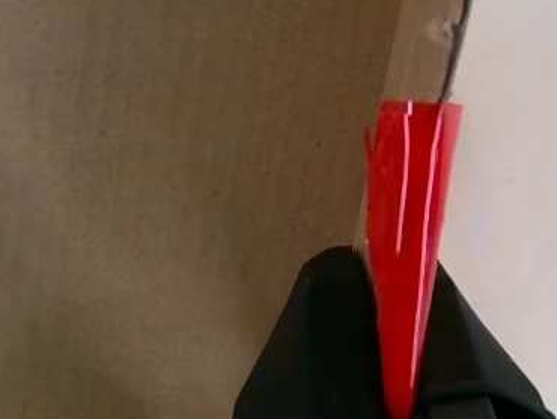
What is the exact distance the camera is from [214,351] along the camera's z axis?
0.502 ft

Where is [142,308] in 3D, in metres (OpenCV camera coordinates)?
(-0.034, 0.025, 0.152)

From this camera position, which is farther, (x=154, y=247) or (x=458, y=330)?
(x=154, y=247)

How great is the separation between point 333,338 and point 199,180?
0.09 meters

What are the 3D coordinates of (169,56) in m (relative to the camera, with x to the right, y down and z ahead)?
(-0.025, -0.036, 0.139)

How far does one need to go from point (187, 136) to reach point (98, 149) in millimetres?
22

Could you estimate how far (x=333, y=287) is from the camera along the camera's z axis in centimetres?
7.2

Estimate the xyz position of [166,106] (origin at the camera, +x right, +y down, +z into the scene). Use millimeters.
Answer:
(-26, -24, 141)

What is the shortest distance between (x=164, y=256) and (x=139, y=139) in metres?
0.03

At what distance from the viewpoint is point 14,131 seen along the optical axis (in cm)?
14.4

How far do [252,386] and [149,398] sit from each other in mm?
104

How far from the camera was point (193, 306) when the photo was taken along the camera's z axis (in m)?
0.15

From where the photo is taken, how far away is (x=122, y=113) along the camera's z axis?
5.58 inches

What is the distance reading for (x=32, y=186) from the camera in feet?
0.48

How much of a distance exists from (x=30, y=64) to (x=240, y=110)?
1.94 inches

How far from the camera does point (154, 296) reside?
151 millimetres

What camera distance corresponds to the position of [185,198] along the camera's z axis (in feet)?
0.47

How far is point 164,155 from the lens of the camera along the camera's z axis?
143 millimetres

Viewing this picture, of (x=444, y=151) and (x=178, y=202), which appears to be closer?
(x=444, y=151)

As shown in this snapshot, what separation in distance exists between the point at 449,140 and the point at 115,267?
0.357 ft

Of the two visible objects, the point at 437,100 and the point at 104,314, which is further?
the point at 104,314
